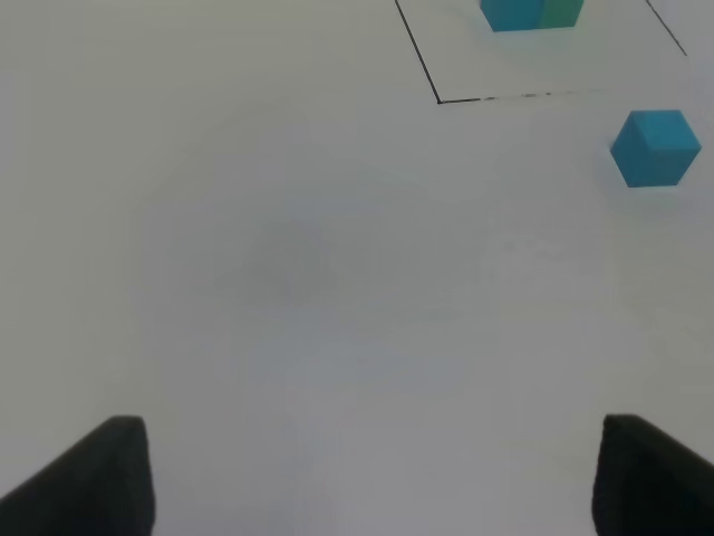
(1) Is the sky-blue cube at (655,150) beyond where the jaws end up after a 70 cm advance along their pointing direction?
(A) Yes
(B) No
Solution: B
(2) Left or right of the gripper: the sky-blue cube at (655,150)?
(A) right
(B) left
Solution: A
